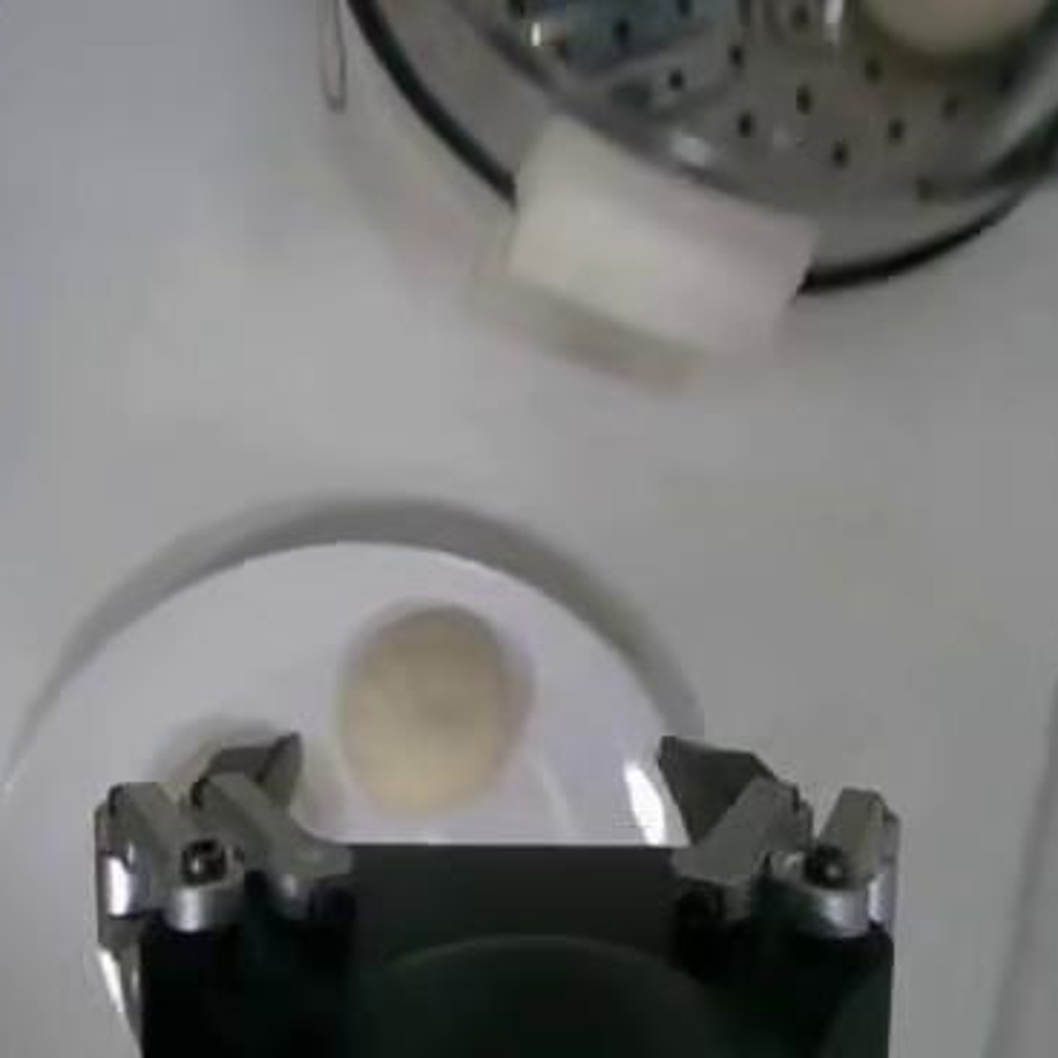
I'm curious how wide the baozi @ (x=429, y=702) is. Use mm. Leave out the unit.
79

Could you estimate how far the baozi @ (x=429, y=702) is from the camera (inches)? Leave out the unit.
15.7

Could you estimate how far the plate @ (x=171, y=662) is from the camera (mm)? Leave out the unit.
383

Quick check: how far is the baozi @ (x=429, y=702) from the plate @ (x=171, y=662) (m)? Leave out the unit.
0.108

